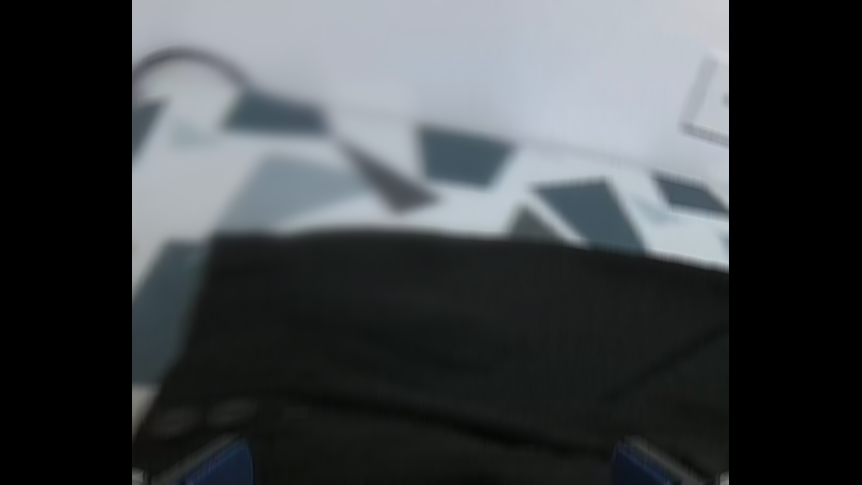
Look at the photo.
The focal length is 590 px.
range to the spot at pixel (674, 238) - 0.538 metres
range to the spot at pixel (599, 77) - 0.591 metres
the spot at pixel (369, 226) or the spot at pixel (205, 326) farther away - the spot at pixel (369, 226)
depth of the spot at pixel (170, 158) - 0.465 metres
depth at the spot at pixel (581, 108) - 0.609 metres
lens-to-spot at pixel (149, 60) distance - 0.539 metres
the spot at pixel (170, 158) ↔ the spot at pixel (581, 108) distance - 0.411 metres
